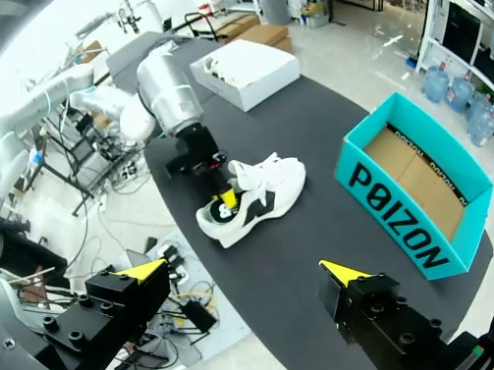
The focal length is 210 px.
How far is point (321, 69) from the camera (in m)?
1.895
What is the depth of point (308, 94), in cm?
67.6
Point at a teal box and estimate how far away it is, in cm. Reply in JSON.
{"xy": [401, 114], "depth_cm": 45.4}
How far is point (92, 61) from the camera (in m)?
2.793
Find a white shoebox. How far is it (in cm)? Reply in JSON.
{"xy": [246, 72], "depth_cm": 66.4}
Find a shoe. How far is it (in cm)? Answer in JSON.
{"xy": [269, 185], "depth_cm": 46.8}
